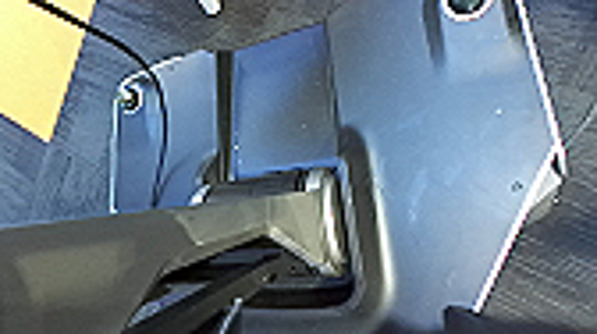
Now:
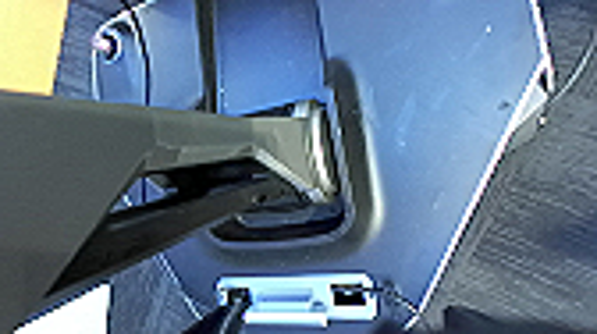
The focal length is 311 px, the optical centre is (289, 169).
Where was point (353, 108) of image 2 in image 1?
[364, 177]
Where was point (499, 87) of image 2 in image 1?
[511, 168]
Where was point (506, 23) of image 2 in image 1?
[515, 108]
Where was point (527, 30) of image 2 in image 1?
[538, 115]
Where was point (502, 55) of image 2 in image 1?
[513, 137]
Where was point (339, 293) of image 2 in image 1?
out of view
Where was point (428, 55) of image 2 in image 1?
[439, 131]
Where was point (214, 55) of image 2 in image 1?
[231, 114]
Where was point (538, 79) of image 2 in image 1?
[552, 162]
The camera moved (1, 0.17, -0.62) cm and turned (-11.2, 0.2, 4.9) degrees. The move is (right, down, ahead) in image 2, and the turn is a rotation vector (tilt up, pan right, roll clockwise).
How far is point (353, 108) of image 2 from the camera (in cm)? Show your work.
In image 1: (364, 177)
Lens distortion: small
With the camera's turn undone = (364, 177) rotated by (11.2, -0.2, -4.9) degrees = (362, 109)
Shift in x = 362 − 353 = 9 px, too small to triangulate
Depth by eye ≈ 40.1 cm
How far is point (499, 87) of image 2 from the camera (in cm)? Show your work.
In image 1: (511, 168)
Lens distortion: small
With the camera's turn undone = (511, 168) rotated by (11.2, -0.2, -4.9) degrees = (512, 87)
Shift in x = 512 − 499 = 13 px
Pixels from centre = 512 − 289 = 223 px
Depth = (focal length × move right − pixels from centre × move ahead) / shift = (311 × 1 − 223 × (-0.62)) / 13 = (311 − (-138.26)) / 13 = 449.26 / 13 = 34.6 cm
